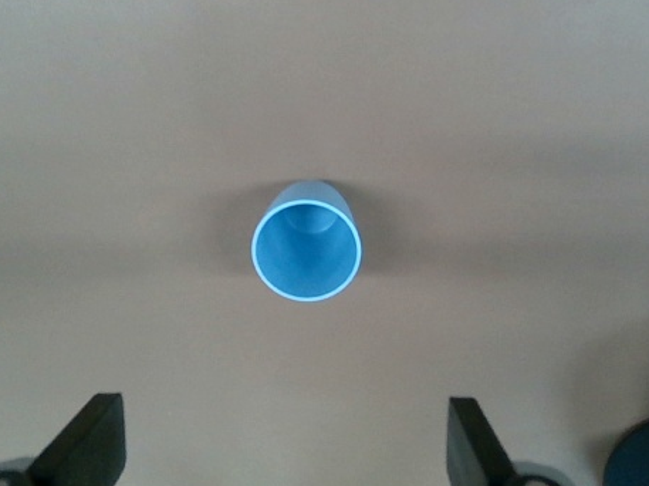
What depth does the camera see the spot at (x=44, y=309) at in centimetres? Around 53.5 centimeters
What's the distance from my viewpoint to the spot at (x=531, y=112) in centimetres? Around 45.9 centimeters
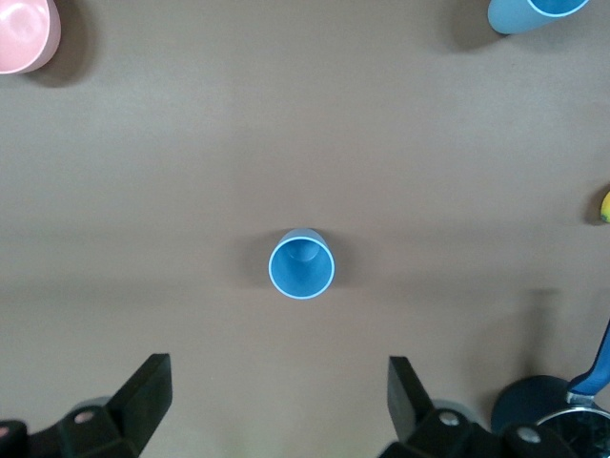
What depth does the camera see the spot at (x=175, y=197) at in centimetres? Around 52.7 centimeters
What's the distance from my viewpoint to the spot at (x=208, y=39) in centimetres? Around 47.9 centimeters
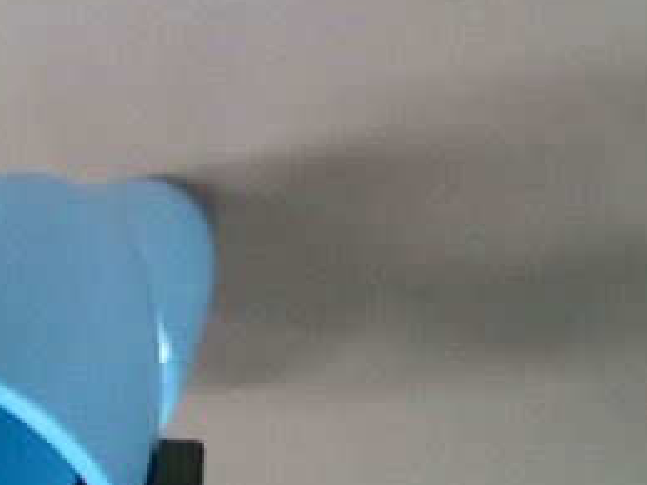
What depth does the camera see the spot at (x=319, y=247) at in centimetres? Around 37.3 centimeters
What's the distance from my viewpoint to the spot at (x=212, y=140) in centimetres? Around 36.2 centimeters
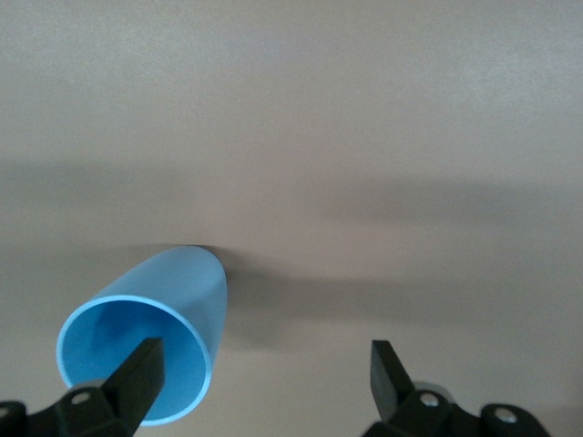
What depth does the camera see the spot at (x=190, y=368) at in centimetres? Around 21.3 centimeters
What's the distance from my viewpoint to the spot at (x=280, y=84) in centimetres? Around 23.6 centimeters
